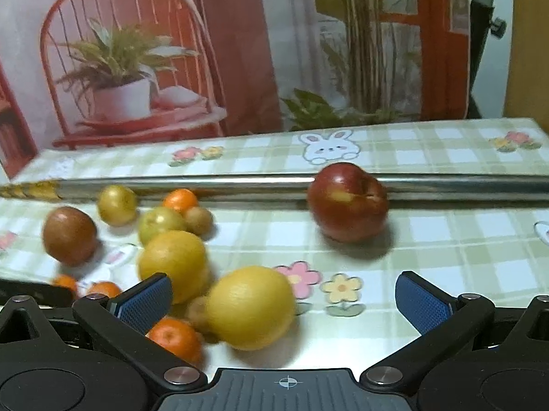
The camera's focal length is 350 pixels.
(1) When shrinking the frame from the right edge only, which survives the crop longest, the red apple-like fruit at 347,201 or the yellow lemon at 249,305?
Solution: the yellow lemon
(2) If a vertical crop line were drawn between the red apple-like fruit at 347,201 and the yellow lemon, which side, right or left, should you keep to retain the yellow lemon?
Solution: left
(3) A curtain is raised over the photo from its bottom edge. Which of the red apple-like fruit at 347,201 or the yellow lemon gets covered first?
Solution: the yellow lemon
